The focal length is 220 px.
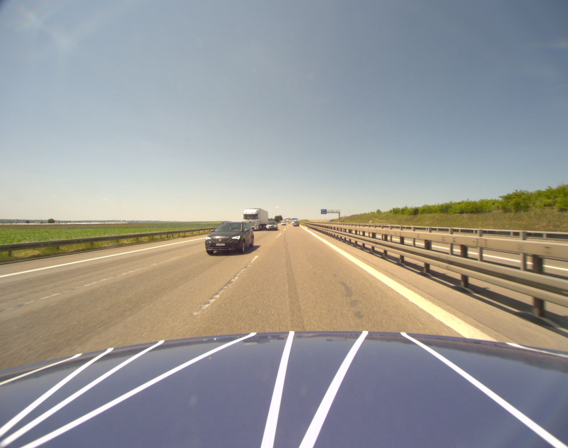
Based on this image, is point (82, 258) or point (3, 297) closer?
point (3, 297)

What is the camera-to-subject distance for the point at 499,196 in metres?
34.5

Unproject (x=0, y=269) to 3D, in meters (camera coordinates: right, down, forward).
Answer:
(-11.43, 1.86, 9.23)

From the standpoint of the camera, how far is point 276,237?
868 inches

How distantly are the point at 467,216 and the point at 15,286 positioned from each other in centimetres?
5006

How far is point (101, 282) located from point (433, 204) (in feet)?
197

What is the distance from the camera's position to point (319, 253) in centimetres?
1084

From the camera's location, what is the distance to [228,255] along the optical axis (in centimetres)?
1123

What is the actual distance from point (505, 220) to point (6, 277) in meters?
46.1

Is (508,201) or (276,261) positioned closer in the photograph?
(276,261)

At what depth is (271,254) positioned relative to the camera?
1093 cm

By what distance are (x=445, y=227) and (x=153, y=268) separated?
45578 mm

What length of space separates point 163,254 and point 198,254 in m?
2.16

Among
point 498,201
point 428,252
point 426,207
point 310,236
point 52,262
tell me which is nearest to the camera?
point 428,252

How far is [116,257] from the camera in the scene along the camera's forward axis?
1154 cm

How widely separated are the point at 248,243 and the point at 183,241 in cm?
1153

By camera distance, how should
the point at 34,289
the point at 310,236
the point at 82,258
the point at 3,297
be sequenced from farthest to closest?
the point at 310,236
the point at 82,258
the point at 34,289
the point at 3,297

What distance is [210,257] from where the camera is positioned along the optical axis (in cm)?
1053

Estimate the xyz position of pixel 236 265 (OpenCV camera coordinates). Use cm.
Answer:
(-186, 163, 859)

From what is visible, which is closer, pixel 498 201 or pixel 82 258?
pixel 82 258

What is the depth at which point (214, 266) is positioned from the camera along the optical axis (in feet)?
27.5

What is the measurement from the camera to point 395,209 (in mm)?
69698

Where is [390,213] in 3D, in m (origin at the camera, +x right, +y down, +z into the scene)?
(36.85, -3.70, 73.32)
